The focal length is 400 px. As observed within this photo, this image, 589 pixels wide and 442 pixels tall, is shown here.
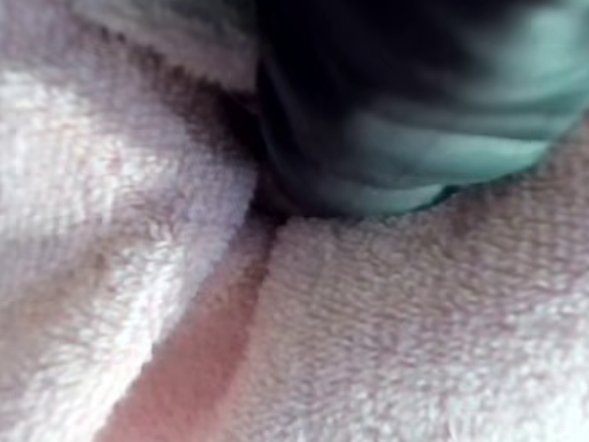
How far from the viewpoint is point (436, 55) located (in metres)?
0.053

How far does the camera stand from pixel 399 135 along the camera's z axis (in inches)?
2.48

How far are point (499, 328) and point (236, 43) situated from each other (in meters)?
0.065

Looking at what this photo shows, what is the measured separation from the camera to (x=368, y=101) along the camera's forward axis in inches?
2.37

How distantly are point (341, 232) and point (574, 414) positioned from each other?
0.049 metres

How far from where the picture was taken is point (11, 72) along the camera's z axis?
7.3 centimetres

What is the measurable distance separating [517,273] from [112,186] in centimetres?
7.0

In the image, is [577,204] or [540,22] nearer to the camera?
[540,22]

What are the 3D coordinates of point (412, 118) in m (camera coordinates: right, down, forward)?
(0.017, -0.015, 0.060)

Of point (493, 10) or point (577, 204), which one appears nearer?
point (493, 10)

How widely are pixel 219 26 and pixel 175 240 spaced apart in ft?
0.127

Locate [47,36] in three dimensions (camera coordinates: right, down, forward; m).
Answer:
(-0.046, -0.034, 0.073)

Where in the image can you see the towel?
(408,327)

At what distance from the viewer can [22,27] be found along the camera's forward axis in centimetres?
7.3

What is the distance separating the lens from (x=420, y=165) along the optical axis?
0.066 m

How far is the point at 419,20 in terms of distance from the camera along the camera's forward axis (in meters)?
0.052

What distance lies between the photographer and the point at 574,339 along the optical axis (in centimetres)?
6.8
